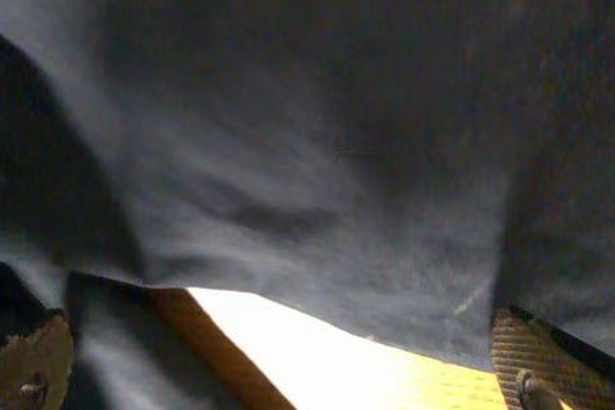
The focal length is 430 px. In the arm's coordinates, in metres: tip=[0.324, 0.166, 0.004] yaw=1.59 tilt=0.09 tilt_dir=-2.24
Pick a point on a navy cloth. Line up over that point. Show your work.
Navy cloth: at (374, 136)
Where the gripper would land: (282, 284)
Offset right in the image ≈ 0.020 m
Offset up in the image ≈ 0.043 m
Image right, in the arm's axes = (cos(yaw), sin(yaw)) = (cos(1.59), sin(1.59)) = (-0.019, 1.000)
Image up, in the arm's axes = (-sin(yaw), cos(yaw)) = (-1.000, -0.019)
Move = offset right × image right + offset up × image up = 0.020 × (-0.019, 1.000) + 0.043 × (-1.000, -0.019) = (-0.043, 0.019) m
New position = tip + move = (0.324, 0.166) + (-0.043, 0.019) = (0.281, 0.185) m
Length of the move = √((-0.043)² + 0.019²) = 0.047 m
Lined up before moving (within 0.02 m)? 0.047 ≥ 0.02, so no
